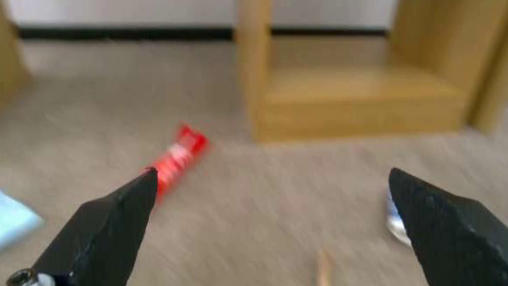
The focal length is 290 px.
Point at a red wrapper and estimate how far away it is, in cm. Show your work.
Location: (178, 156)
Endpoints: (164, 153), (185, 168)
Apparent size = sqrt((185 - 164)**2 + (168 - 153)**2) = 26 px
Real size ~ 5.1 cm
Depth = focal length * real size / apparent size = 290 * 5.1 / 26 = 56.9 cm
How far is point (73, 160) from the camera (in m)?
0.611
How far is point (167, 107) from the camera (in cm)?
78.8
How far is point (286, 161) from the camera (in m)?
0.644
